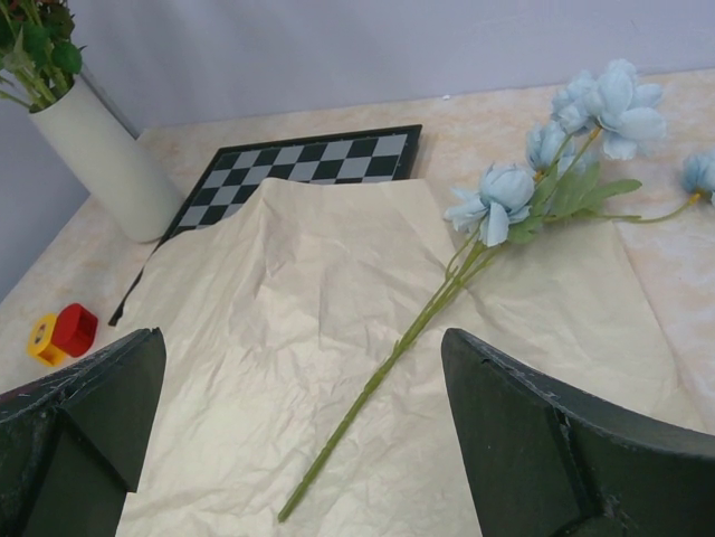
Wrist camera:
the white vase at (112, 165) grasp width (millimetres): 86
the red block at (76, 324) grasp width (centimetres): 5
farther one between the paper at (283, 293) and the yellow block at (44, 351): yellow block
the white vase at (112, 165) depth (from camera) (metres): 0.60
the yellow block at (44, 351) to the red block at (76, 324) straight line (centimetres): 5
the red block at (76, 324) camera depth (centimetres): 58
